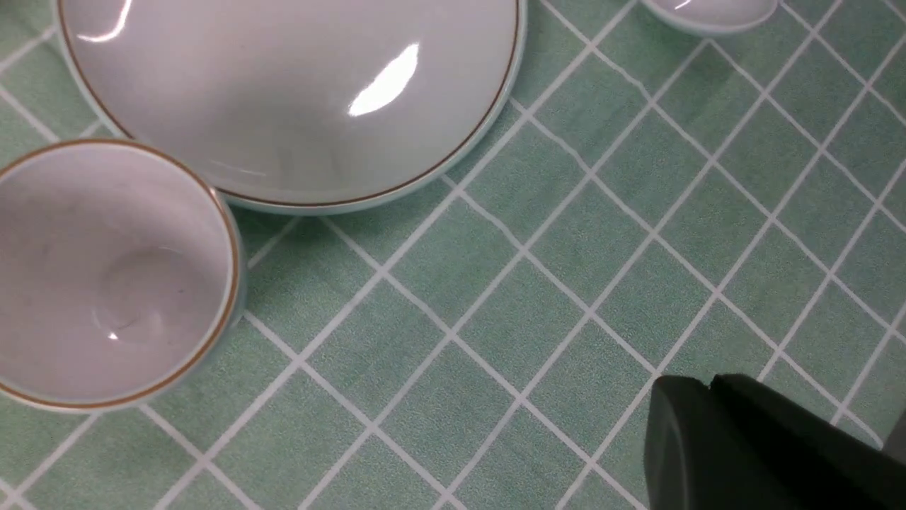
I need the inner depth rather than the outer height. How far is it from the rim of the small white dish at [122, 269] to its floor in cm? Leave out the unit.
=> 7
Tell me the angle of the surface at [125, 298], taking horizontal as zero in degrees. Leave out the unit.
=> 7
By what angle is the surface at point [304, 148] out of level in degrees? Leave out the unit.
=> 6
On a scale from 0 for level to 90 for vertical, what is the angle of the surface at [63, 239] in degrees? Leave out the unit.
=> 83
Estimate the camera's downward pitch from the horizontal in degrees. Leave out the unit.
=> 74
